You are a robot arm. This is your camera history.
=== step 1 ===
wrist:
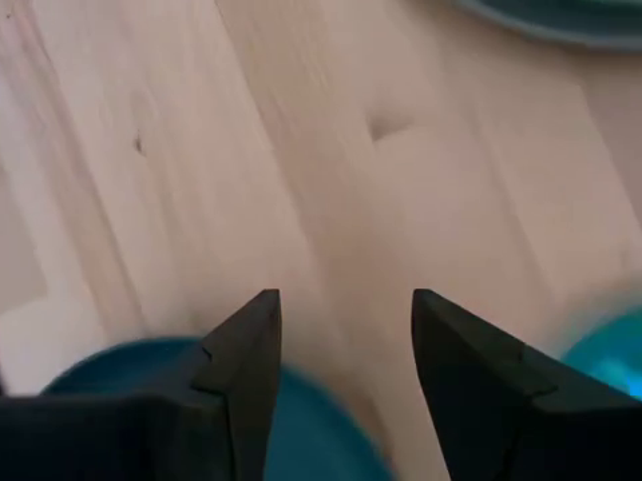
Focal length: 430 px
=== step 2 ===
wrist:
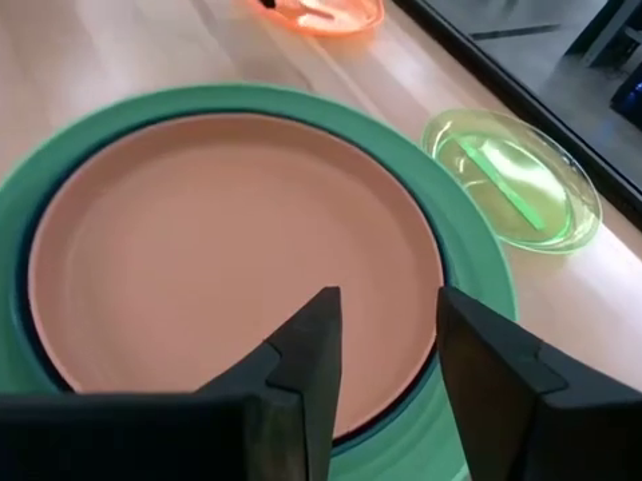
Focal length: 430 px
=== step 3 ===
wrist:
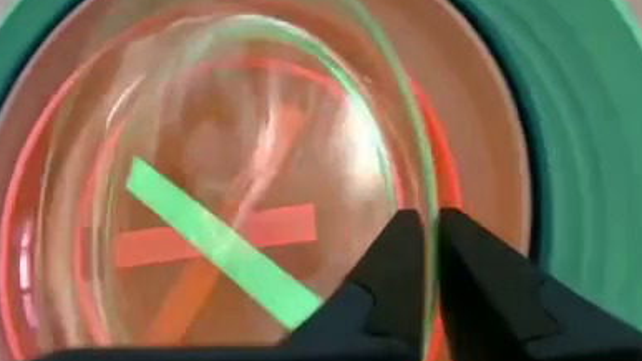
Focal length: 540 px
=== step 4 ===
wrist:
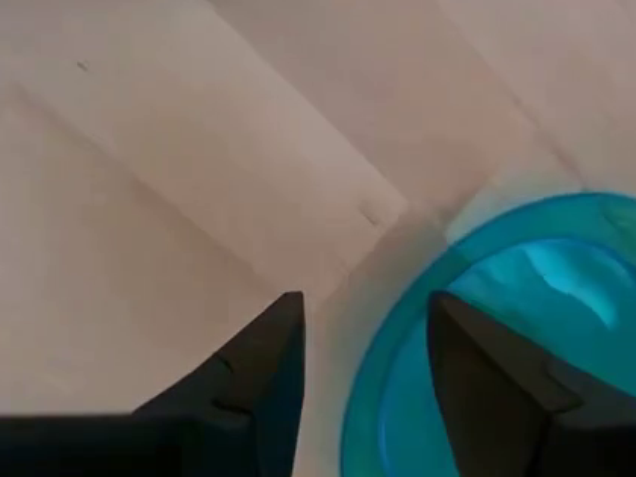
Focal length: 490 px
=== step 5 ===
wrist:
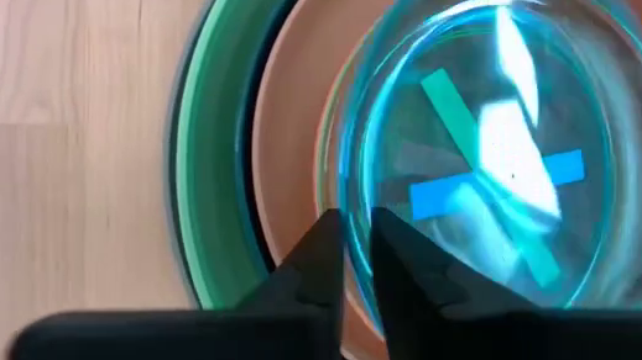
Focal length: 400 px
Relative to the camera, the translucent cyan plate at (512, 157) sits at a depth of 15.6 cm.
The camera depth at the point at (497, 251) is 15.3 cm.
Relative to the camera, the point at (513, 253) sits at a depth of 15.5 cm.
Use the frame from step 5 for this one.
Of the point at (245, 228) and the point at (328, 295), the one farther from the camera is the point at (245, 228).
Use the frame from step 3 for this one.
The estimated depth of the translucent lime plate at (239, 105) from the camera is 17.5 cm.
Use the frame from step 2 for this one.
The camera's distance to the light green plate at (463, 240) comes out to 24.9 cm.
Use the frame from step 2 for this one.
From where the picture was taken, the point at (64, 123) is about 28.4 cm away.
